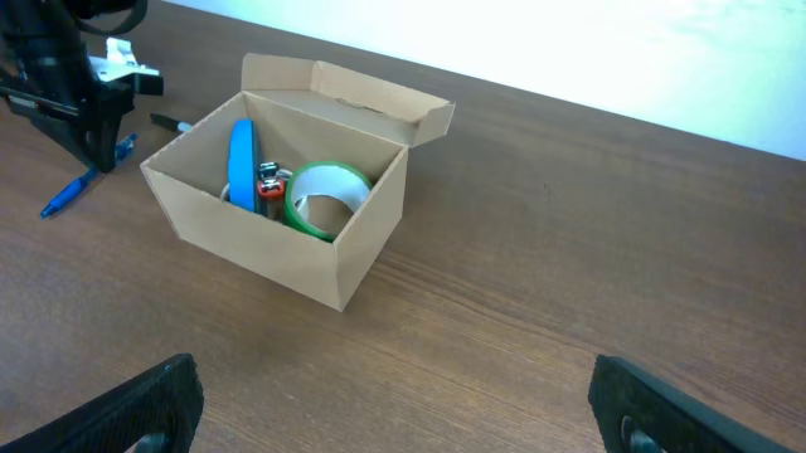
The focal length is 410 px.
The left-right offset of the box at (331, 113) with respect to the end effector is 7.5 cm left.
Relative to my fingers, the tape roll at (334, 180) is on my left.
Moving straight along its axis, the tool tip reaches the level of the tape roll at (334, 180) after 32.7 cm.
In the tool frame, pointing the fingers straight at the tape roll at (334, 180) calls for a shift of 6.9 cm left and 6.1 cm down.
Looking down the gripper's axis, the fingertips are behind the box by 37.5 cm.
